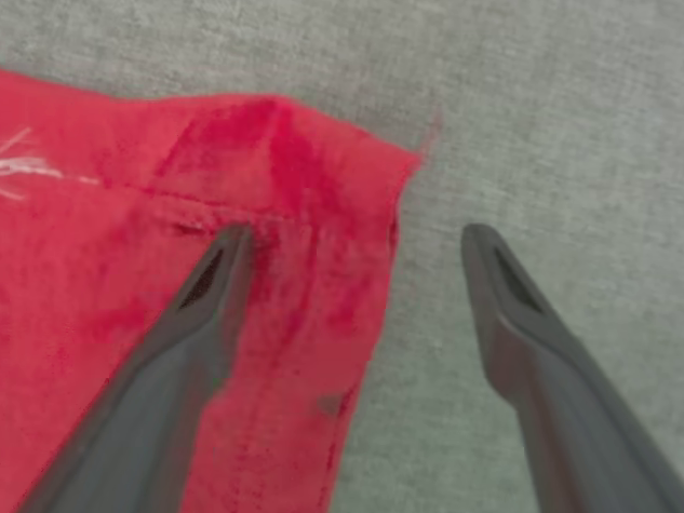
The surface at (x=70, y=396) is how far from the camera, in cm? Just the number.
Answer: 10.7
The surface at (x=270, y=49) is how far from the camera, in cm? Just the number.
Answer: 10.8
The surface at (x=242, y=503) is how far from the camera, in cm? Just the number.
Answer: 11.7
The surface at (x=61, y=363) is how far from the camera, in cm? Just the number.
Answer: 10.6
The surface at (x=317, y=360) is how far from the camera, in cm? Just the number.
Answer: 11.3
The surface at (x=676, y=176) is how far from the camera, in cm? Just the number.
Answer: 12.6
